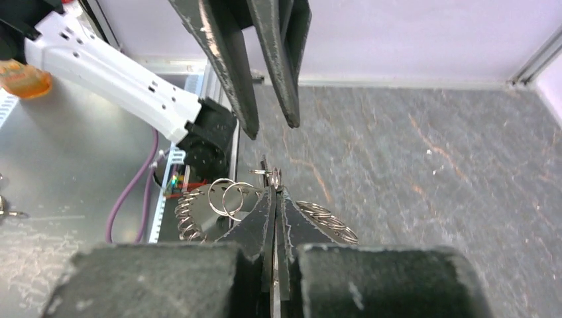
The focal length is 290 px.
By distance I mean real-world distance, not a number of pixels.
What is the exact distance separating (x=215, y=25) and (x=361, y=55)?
63.9cm

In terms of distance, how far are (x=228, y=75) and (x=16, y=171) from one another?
586mm

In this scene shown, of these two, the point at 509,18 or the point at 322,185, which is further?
the point at 509,18

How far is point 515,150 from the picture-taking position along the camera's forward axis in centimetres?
58.3

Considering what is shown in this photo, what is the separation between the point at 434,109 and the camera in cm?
63.4

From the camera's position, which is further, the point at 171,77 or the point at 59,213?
the point at 171,77

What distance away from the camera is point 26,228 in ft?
1.48

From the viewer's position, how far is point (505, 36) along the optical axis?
0.65m

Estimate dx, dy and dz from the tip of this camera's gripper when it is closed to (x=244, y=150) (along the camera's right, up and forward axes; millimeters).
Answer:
(-66, 36, 406)

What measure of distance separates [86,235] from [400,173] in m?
0.55

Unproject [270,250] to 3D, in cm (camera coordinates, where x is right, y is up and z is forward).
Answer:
(-0.2, -2.3, 7.2)

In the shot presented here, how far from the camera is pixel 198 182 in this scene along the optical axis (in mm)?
492

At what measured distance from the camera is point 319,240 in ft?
0.26

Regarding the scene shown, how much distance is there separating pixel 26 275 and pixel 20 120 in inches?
12.83

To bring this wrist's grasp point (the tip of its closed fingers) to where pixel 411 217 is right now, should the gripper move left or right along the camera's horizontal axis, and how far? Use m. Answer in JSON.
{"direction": "right", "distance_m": 0.229}

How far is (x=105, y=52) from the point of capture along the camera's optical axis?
13.57 inches

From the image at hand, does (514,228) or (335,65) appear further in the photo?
(335,65)

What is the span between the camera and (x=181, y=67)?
671 millimetres

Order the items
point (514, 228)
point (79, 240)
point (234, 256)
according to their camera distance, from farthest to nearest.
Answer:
point (514, 228)
point (79, 240)
point (234, 256)

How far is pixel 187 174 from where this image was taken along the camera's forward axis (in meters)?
0.51

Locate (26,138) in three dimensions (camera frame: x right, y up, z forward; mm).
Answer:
(-485, 42, 543)

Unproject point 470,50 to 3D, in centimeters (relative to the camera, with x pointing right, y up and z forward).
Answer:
(45.6, 26.2, 67.9)

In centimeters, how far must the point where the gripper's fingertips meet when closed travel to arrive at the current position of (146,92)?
29.2

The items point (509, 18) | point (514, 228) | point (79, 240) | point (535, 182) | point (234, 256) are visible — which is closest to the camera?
point (234, 256)

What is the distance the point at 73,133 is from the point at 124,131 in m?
0.10

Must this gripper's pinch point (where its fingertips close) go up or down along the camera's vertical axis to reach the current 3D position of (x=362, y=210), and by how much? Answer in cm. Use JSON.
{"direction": "down", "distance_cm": 7.1}

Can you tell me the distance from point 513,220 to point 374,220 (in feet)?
0.82
